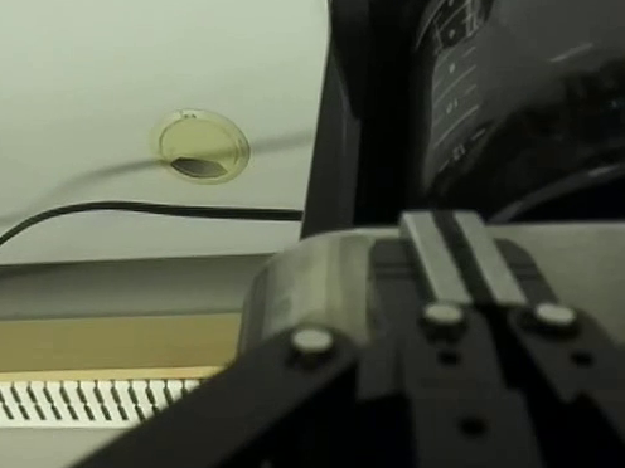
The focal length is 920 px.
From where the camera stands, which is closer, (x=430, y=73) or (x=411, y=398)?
(x=411, y=398)

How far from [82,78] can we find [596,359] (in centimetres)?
57.7

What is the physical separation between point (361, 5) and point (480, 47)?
7.9 centimetres

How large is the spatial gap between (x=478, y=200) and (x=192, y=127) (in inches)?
16.86

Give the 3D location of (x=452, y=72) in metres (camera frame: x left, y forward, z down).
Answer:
(-0.046, 0.302, -0.053)

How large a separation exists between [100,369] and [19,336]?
0.281 ft

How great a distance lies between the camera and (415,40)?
1.160 ft

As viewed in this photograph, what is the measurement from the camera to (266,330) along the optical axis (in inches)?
7.30

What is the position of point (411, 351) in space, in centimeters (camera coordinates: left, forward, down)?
(-1.3, 12.4, 1.6)

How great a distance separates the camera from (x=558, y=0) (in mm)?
286

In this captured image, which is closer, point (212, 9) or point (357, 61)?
point (357, 61)

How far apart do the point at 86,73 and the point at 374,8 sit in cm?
33.9

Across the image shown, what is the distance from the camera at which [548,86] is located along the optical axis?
0.880 feet

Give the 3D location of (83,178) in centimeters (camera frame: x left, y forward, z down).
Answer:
(18.0, 71.8, -4.4)

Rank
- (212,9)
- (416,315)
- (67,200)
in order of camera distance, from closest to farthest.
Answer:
(416,315) → (212,9) → (67,200)

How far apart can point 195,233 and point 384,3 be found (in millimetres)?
415

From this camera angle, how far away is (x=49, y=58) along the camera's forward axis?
2.098ft

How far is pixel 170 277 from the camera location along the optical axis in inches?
30.20

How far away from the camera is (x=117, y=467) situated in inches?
3.91

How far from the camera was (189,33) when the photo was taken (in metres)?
0.611

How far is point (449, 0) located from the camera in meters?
0.325

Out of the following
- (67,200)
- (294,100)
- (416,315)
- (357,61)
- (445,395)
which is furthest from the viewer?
(67,200)

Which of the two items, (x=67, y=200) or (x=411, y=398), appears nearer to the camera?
(x=411, y=398)
